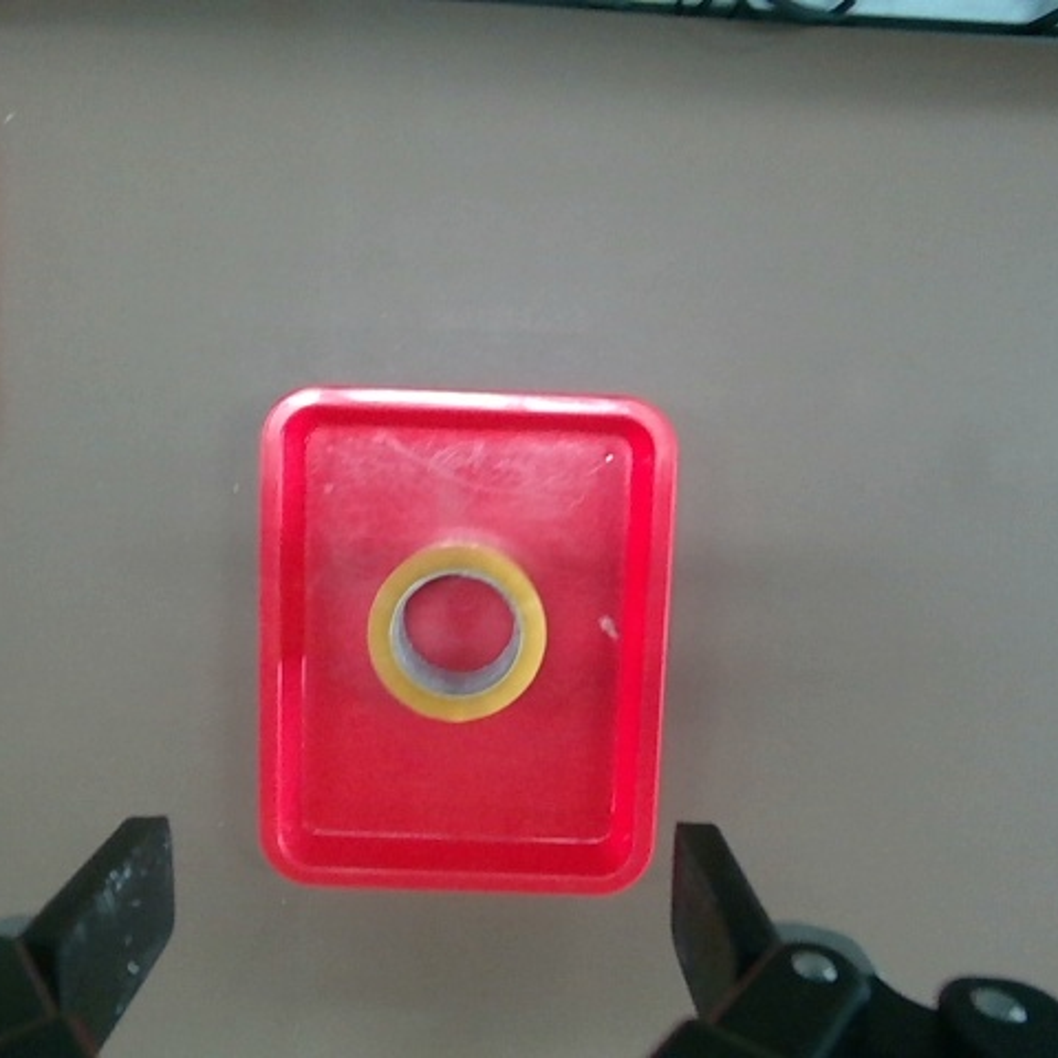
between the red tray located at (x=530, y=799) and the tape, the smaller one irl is the tape.
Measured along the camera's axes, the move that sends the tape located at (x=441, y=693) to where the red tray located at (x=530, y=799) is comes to 5.9 cm right, 8.4 cm down and 5.1 cm forward.
